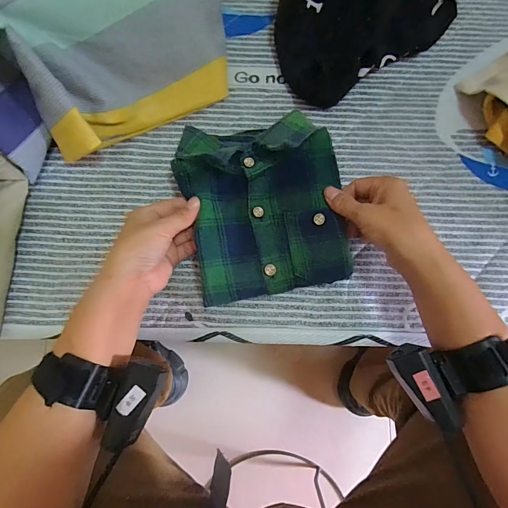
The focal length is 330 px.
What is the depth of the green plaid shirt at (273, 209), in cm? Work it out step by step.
Opposite edges: (191, 125), (226, 304)
Real span ~ 18.5 cm
Span in the image = sqrt((226 - 191)**2 + (304 - 125)**2) = 182 px
Distance = focal length * real span / span in the image = 330 * 18.5 / 182 = 33.5 cm
